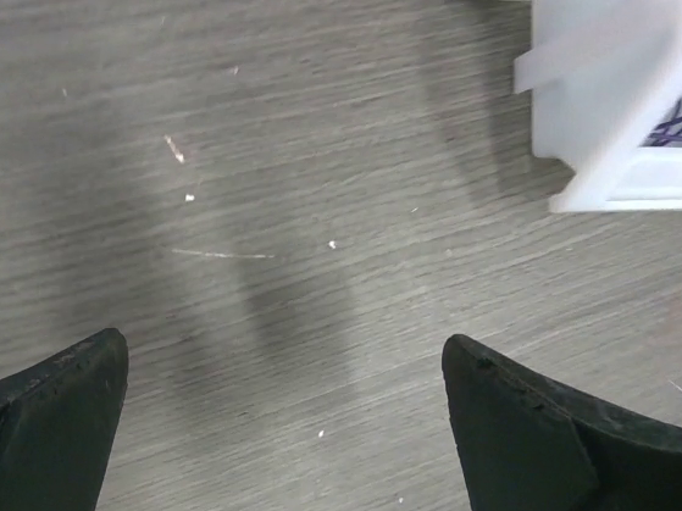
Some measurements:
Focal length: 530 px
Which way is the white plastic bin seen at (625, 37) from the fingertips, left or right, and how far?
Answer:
105 mm right
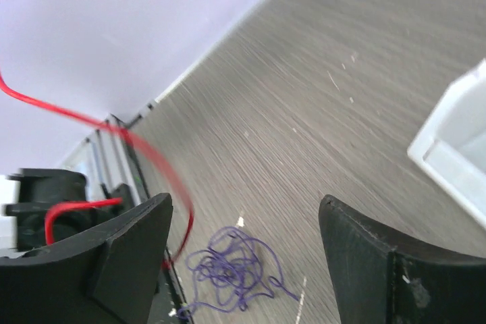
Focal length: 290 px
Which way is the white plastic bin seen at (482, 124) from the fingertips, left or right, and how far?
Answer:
196 mm right
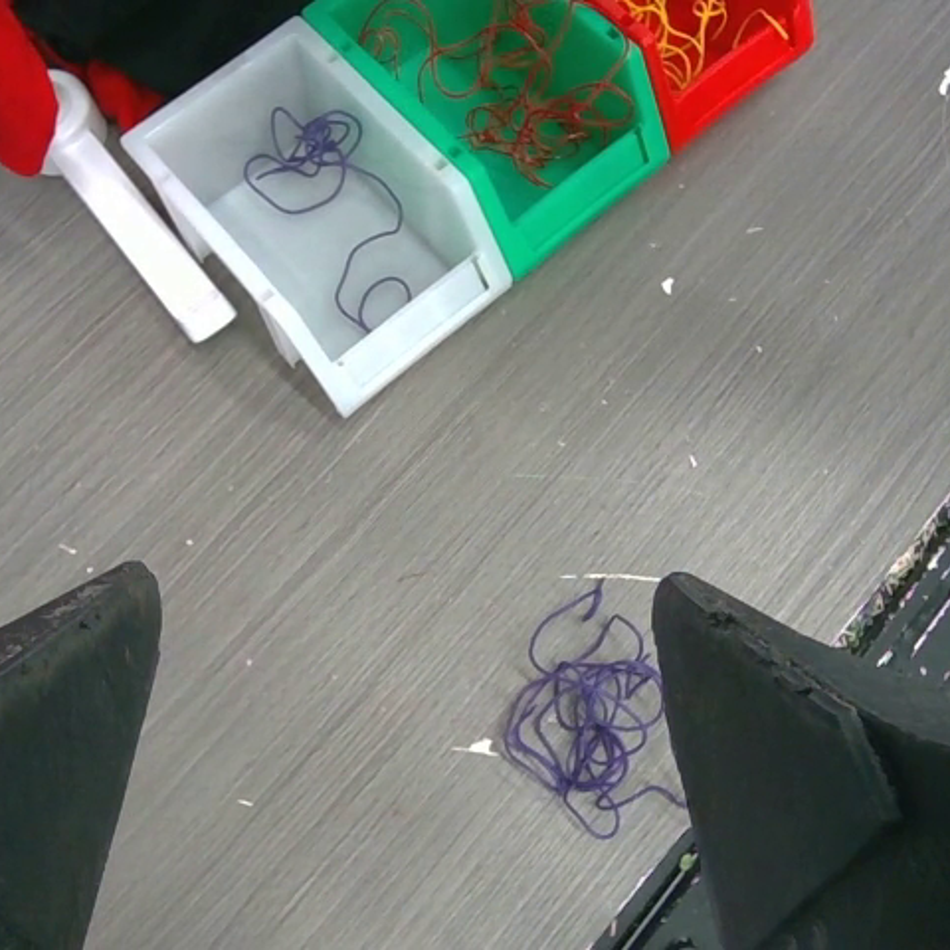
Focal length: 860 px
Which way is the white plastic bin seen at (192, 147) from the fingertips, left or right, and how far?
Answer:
121 mm left
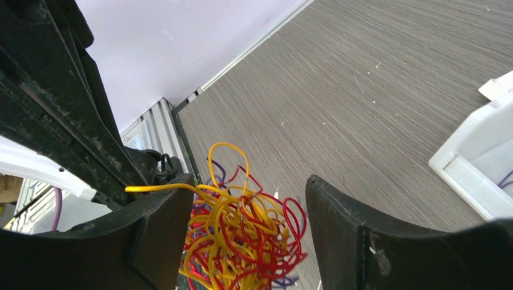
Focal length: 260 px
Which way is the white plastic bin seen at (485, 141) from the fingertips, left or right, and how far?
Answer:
226 mm right
